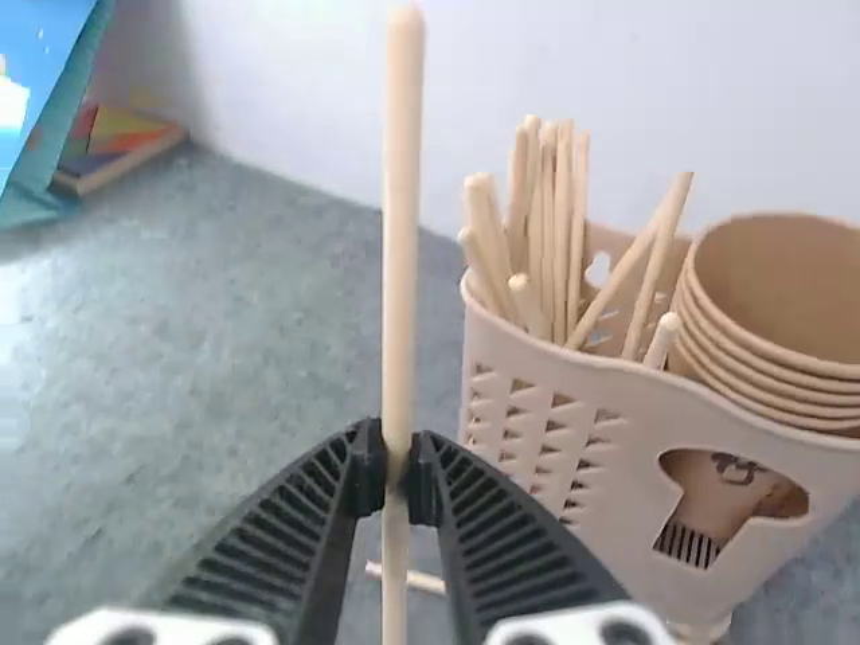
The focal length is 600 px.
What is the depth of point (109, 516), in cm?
31.1
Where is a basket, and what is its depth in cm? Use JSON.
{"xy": [583, 429], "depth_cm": 21.7}
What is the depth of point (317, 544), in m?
0.09
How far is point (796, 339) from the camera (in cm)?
22.0
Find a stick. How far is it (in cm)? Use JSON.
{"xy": [405, 74], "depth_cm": 9.7}
